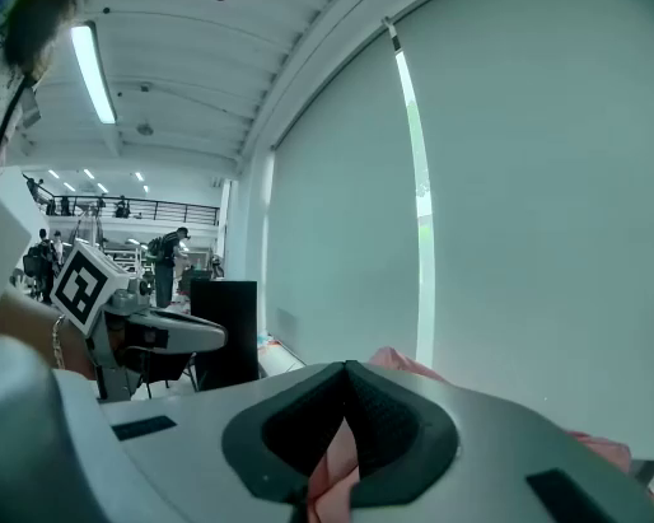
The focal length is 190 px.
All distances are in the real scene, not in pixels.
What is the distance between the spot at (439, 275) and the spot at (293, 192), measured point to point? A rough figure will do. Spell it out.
one thousand two hundred fifty-nine millimetres

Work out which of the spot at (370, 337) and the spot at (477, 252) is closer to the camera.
the spot at (477, 252)

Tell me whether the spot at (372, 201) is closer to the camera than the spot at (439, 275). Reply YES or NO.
NO

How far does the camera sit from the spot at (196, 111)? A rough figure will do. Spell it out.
one thousand six hundred forty-one millimetres

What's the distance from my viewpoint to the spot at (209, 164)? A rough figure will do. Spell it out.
two thousand five hundred eleven millimetres

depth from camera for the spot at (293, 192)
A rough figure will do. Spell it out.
one thousand four hundred sixty-six millimetres

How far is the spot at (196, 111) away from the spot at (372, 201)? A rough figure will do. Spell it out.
two thousand three hundred fifty millimetres

